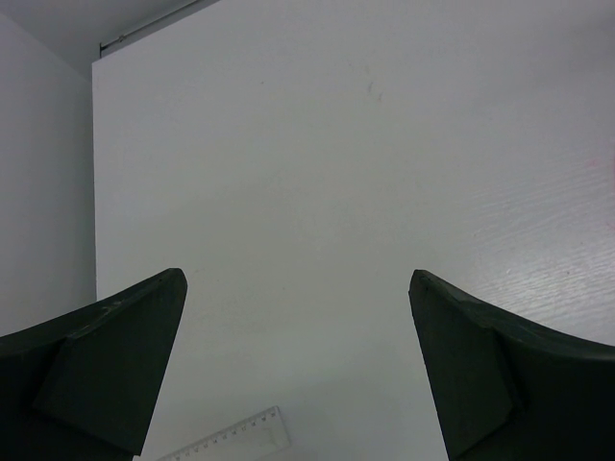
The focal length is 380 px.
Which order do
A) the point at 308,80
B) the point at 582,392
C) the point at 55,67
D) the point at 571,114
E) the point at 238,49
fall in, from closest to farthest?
the point at 582,392 → the point at 571,114 → the point at 308,80 → the point at 238,49 → the point at 55,67

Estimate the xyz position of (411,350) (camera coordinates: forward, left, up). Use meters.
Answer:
(0.301, -0.082, -0.092)

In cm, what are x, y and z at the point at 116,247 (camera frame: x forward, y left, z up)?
(42.2, 21.9, -1.3)

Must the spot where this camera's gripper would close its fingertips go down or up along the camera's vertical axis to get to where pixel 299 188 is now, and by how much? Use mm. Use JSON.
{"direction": "up", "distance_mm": 63}

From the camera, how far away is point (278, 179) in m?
0.38

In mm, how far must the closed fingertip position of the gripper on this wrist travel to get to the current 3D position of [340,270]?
192

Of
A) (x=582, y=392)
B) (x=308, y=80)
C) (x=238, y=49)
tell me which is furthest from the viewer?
(x=238, y=49)

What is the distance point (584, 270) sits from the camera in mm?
280

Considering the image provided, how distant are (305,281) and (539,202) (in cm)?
20.8

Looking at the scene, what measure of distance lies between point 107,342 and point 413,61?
1.237 feet

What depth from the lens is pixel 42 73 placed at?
1.811 feet

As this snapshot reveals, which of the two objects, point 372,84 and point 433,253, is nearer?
point 433,253

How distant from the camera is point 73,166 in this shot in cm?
55.6

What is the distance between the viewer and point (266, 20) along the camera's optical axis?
44.9 centimetres

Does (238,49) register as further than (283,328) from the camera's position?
Yes

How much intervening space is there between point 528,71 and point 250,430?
403 millimetres

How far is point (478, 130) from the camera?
1.097ft

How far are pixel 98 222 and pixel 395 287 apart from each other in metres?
0.35

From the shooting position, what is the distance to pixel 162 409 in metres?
0.35

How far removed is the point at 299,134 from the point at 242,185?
79 millimetres

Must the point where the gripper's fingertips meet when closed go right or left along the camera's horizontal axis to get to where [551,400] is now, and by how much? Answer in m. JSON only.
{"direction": "right", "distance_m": 0.046}

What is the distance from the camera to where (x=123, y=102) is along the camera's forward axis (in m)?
0.48

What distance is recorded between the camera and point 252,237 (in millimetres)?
374

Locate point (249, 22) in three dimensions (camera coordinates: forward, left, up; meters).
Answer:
(0.457, 0.074, 0.261)

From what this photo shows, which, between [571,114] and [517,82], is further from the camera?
[517,82]

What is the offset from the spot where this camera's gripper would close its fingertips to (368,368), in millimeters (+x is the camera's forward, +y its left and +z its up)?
(158, -54, -93)

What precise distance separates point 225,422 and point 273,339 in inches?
3.29
